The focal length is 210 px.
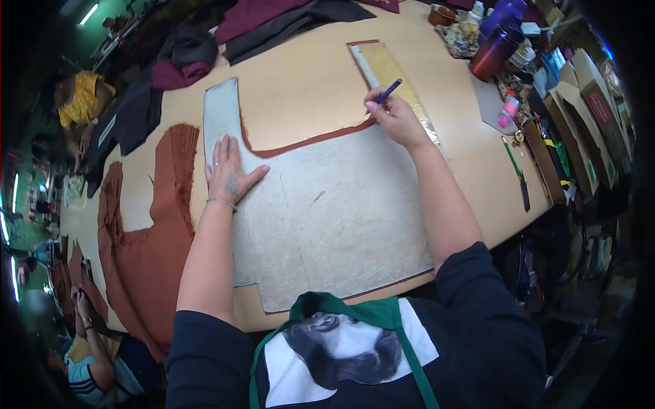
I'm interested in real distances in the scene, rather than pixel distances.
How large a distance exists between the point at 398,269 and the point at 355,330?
0.155m

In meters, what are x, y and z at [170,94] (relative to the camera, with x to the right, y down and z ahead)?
(-0.447, -0.330, 0.412)

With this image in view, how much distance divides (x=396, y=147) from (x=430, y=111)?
4.71 inches

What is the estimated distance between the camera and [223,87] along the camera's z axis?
0.400 metres

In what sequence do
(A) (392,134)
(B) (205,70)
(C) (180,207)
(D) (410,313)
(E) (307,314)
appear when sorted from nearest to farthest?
(D) (410,313), (A) (392,134), (E) (307,314), (C) (180,207), (B) (205,70)

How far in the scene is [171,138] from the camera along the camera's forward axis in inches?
14.59

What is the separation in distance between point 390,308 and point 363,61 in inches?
19.01

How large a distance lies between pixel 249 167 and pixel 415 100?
0.360m

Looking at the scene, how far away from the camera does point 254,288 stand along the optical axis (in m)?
0.348

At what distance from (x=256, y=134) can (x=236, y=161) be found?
0.231ft

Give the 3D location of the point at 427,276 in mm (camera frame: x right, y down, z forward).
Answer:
(182, 121, 329)

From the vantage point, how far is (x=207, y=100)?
0.401 m

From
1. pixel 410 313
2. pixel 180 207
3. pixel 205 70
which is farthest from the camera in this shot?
pixel 205 70

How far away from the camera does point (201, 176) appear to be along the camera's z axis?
14.98 inches

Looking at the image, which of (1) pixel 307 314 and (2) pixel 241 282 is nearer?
(1) pixel 307 314

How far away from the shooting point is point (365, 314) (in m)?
0.235

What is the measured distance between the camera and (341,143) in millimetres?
368

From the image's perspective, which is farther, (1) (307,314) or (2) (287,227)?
(2) (287,227)

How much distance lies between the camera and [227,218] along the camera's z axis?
322 mm

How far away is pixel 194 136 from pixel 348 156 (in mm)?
343

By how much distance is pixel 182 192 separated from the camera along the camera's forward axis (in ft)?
1.162

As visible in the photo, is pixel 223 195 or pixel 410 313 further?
pixel 223 195

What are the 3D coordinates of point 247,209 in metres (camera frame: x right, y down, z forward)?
(-0.142, 0.002, 0.366)
